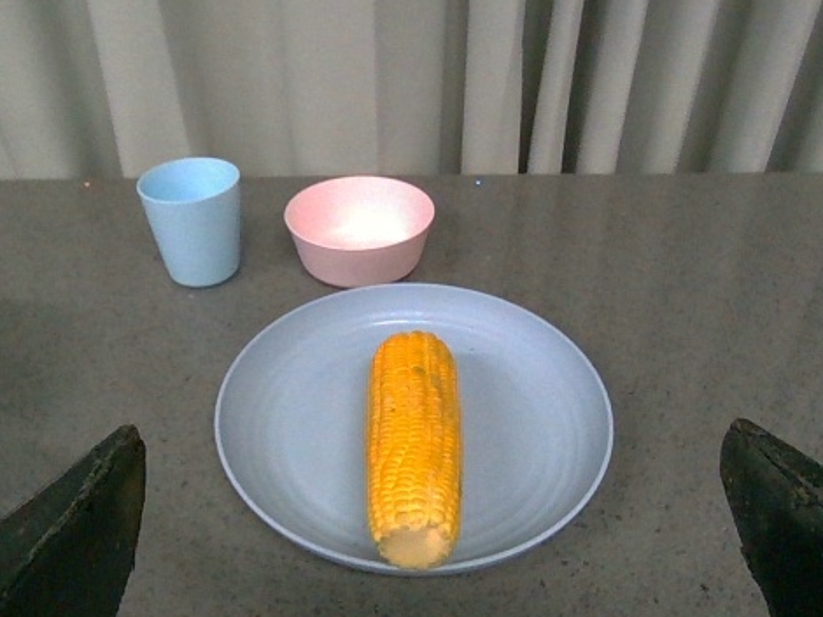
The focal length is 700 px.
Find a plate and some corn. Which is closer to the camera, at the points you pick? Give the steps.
Plate: at (289, 421), depth ≈ 41.8 cm
Corn: at (414, 430), depth ≈ 33.9 cm
Compare the depths: 33.9 < 41.8
Answer: corn
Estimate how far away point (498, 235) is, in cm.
61.8
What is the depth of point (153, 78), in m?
0.66
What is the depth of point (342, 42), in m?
0.63
